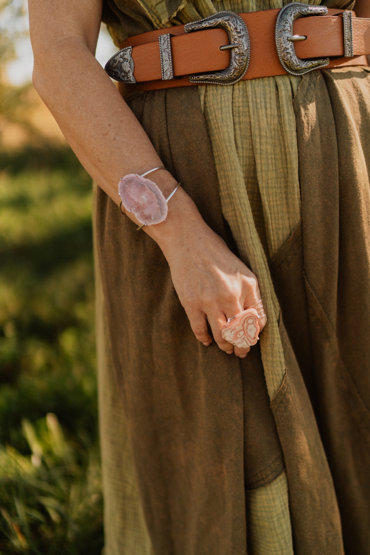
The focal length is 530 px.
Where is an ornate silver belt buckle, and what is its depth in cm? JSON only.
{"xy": [233, 45], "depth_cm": 44.9}
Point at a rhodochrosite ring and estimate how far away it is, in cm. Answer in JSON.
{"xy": [242, 329], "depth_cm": 43.9}
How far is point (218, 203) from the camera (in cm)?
48.0
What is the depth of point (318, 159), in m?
0.482
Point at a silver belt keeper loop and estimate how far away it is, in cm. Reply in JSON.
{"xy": [348, 34], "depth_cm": 47.7}
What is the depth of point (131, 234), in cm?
51.1
